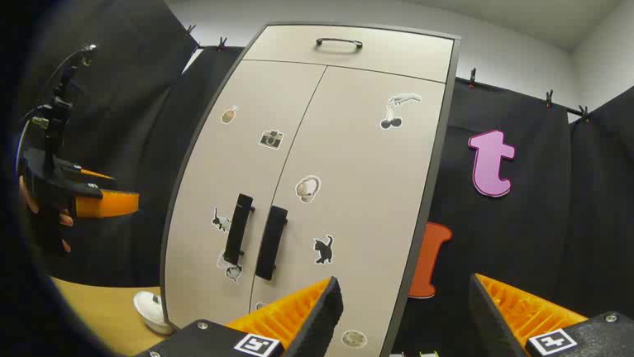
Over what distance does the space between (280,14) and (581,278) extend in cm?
295.3

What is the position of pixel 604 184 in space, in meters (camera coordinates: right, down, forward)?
(0.976, 0.058, 0.508)

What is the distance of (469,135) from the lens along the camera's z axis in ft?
2.919

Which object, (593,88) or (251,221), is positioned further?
(593,88)

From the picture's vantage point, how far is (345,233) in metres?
0.437

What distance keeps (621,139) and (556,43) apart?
2.229m

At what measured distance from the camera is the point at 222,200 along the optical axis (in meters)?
0.529

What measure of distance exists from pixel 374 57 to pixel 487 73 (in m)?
1.756

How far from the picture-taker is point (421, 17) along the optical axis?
185.5 centimetres

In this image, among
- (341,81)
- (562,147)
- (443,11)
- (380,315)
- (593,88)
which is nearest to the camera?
(380,315)

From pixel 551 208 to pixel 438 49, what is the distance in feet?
2.609

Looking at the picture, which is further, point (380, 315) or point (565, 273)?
point (565, 273)

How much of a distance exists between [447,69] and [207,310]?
2.611 feet

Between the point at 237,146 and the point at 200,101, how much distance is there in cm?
87.2

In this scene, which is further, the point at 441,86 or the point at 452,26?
the point at 452,26

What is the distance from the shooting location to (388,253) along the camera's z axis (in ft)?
1.328

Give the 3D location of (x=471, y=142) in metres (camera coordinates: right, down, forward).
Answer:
(0.578, -0.152, 0.866)

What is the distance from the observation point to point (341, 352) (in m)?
0.382

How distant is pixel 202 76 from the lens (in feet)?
4.185

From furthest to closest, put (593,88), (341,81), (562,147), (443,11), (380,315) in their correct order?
(443,11)
(593,88)
(562,147)
(341,81)
(380,315)

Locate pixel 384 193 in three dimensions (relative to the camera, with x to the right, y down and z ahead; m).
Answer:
(0.112, 0.030, 0.432)

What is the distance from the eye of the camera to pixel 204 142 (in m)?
0.589

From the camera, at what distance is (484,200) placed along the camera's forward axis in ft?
2.640
